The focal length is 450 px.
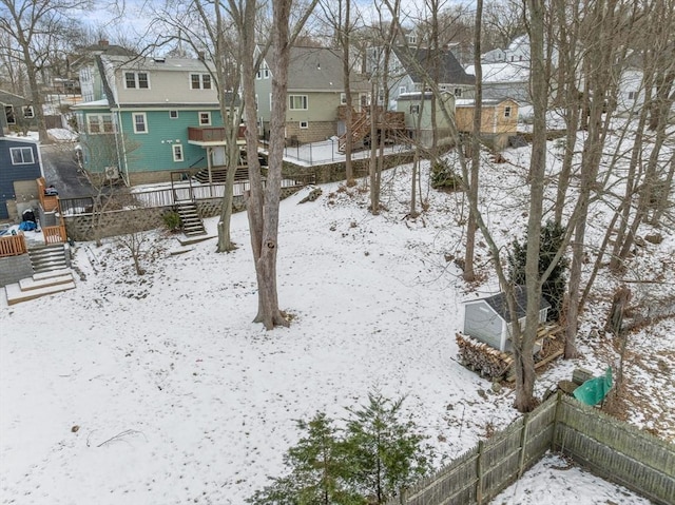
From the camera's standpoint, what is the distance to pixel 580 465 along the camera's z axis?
7.92m

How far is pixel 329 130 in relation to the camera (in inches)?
1389

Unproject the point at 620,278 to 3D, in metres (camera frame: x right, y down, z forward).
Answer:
(9.52, 0.89, 15.22)

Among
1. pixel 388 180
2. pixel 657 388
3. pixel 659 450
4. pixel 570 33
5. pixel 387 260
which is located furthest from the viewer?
pixel 388 180

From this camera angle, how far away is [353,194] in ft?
75.6

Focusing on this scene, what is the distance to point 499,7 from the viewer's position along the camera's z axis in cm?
1986

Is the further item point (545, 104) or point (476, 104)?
point (476, 104)

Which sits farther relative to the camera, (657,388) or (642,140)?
(657,388)

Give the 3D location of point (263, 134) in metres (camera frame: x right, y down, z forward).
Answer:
(-6.18, -9.82, 37.62)

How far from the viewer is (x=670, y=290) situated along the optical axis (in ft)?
47.7

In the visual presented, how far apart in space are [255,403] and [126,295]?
861 centimetres

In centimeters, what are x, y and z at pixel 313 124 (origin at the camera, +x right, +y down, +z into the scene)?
(-181, -973, 3453)

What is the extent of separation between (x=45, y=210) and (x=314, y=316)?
15140mm

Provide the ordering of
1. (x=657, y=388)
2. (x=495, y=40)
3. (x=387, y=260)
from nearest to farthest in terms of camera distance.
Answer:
(x=657, y=388) → (x=387, y=260) → (x=495, y=40)

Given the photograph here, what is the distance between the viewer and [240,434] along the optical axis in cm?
849

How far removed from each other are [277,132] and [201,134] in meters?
17.7

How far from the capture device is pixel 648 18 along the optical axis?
1040cm

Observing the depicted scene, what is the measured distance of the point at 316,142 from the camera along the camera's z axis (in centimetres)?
3459

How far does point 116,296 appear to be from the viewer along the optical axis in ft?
51.4

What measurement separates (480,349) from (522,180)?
12576mm

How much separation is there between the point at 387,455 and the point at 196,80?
1103 inches

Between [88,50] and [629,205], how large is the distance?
40670mm

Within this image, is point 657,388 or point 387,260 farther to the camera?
point 387,260
